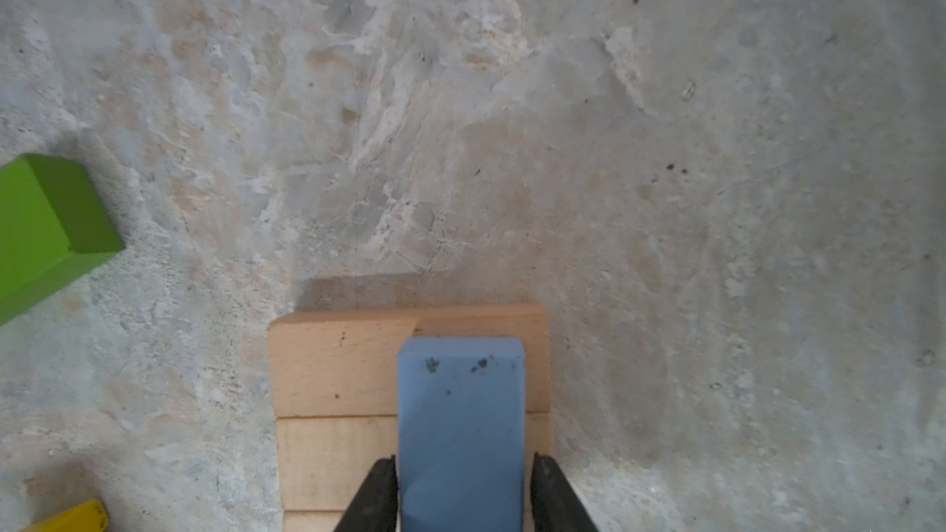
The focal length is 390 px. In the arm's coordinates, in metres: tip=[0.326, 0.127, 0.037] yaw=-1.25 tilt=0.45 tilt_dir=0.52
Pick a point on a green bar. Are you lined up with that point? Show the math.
Green bar: pixel (25, 232)
Going straight down, the gripper lands at: (460, 480)
Error right in the image ≈ -0.121 m
Error up in the image ≈ 0.056 m
Image right, in the arm's axes = (cos(yaw), sin(yaw)) = (cos(-1.25), sin(-1.25)) = (0.315, -0.949)
Image up, in the arm's axes = (-sin(yaw), cos(yaw)) = (0.949, 0.315)
Move = error right × image right + error up × image up = -0.121 × (0.315, -0.949) + 0.056 × (0.949, 0.315) = (0.015, 0.132) m
New position = tip + move = (0.326, 0.127) + (0.015, 0.132) = (0.341, 0.259) m
Distance to move = √(0.015² + 0.132²) = 0.133 m
Lined up (within 0.02 m)? 0.133 ≥ 0.02, so no
